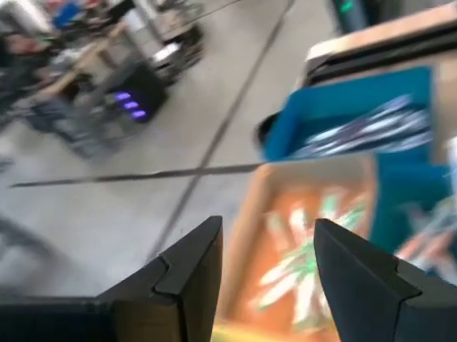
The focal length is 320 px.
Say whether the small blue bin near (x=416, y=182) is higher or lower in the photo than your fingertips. higher
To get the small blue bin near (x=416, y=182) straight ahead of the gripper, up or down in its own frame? down
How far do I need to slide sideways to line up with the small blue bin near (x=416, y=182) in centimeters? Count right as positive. 20.0
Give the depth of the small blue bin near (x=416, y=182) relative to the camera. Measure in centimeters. 39.4
